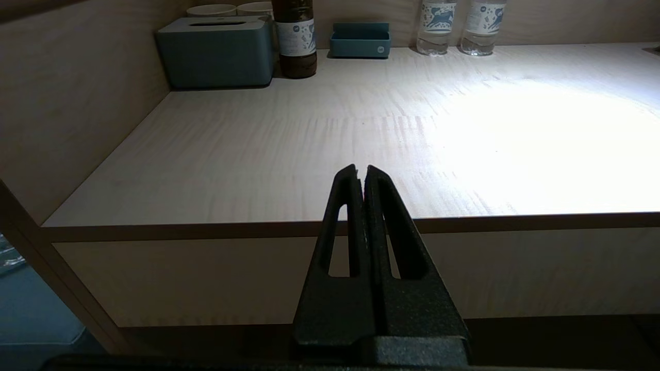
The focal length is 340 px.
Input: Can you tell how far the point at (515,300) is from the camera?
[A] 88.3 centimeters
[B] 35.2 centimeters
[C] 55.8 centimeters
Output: B
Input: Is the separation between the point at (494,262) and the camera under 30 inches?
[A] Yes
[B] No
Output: A
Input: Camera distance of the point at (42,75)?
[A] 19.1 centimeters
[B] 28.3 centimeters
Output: B
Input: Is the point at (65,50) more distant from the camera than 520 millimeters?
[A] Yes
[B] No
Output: B
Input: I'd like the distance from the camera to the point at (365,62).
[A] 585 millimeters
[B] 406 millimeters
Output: A
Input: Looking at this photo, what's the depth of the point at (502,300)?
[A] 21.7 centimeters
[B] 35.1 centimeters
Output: B
